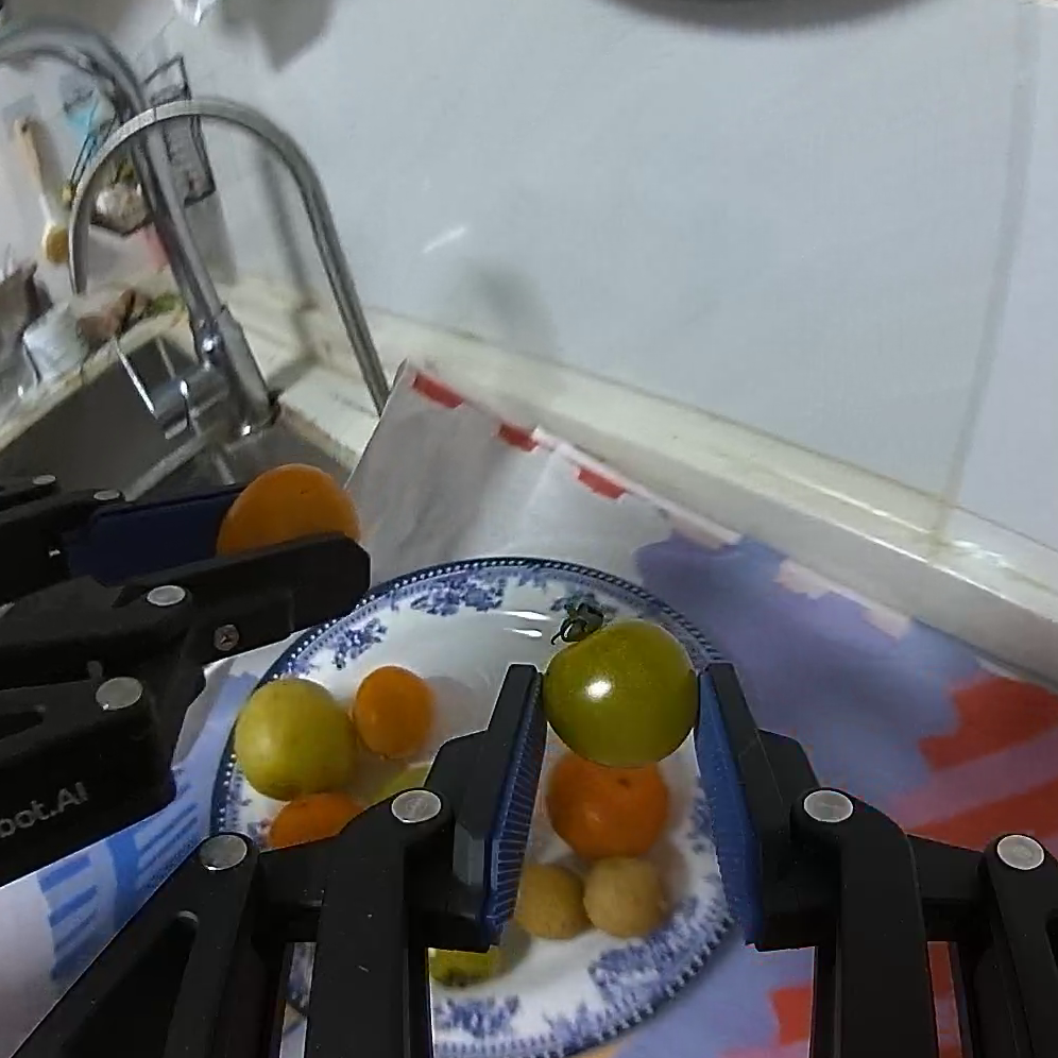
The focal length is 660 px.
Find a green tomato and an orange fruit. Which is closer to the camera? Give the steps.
Green tomato: at (618, 694), depth ≈ 11.1 cm
Orange fruit: at (288, 501), depth ≈ 13.8 cm
Depths: 11.1 < 13.8
Answer: green tomato
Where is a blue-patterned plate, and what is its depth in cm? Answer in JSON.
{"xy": [459, 621], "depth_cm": 28.4}
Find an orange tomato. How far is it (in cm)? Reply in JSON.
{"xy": [394, 703], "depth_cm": 23.3}
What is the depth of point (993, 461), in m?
0.21
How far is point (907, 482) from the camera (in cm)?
24.0
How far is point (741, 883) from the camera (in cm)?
7.2
